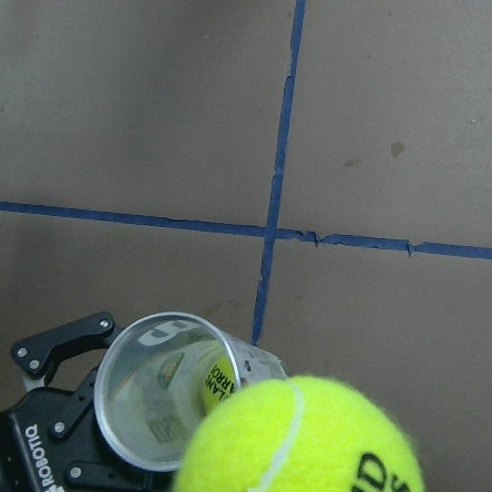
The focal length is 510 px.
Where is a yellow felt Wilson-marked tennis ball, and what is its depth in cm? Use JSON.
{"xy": [298, 454], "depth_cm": 12.8}
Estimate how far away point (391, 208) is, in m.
0.465
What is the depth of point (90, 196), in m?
0.528
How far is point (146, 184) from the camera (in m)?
0.518
